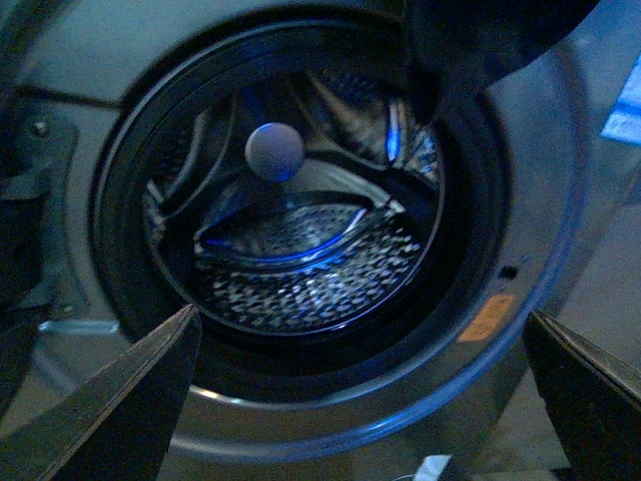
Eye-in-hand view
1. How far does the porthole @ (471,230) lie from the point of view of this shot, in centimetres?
Approximately 39.7 centimetres
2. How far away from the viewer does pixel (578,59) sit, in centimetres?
Approximately 30.8 centimetres
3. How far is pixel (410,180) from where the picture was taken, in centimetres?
Approximately 78.4 centimetres
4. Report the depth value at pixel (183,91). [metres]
Approximately 0.273 metres
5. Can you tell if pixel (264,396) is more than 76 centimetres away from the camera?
No
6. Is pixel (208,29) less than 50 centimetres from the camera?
Yes
